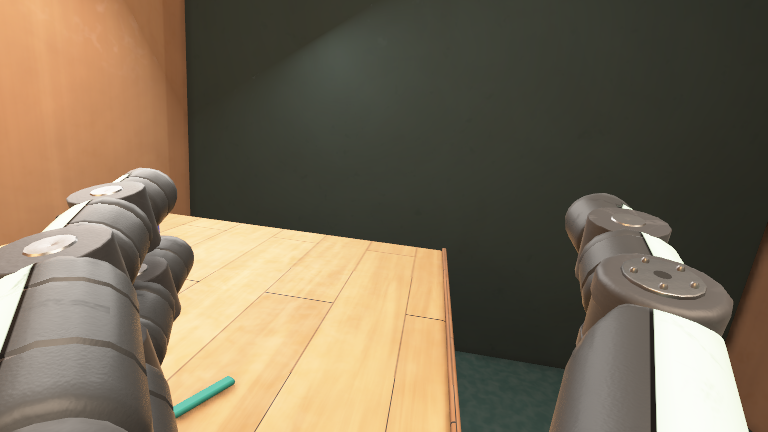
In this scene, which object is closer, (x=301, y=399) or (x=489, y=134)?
(x=301, y=399)

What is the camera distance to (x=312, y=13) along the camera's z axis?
170.5 cm

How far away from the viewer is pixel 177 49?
5.811ft

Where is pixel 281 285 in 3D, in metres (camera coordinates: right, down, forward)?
(-0.212, 0.144, 0.748)

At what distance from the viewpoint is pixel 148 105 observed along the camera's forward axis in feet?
5.377

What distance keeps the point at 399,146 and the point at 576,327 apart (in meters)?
1.291

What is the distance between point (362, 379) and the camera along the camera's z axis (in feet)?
1.616

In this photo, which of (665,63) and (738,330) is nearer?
(665,63)

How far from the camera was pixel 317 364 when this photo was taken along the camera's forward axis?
1.686 ft

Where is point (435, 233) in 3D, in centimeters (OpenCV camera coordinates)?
(26.4, 9.0, 185.0)

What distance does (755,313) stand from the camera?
5.411ft

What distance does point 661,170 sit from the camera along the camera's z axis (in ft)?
5.377

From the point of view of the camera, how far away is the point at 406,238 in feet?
6.160

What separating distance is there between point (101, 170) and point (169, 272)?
1.693m

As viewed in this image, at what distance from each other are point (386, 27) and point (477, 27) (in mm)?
412

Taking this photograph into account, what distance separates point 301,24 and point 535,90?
113.7 centimetres

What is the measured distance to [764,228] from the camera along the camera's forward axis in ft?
5.350

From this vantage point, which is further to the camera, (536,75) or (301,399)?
(536,75)

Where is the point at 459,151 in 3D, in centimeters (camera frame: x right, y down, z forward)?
(36.5, -31.2, 174.6)

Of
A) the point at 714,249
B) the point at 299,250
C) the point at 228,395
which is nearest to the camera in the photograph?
the point at 228,395

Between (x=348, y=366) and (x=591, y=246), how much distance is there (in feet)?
1.519

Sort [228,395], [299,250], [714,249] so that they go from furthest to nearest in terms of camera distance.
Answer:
1. [714,249]
2. [299,250]
3. [228,395]

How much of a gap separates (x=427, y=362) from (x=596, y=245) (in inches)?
18.81
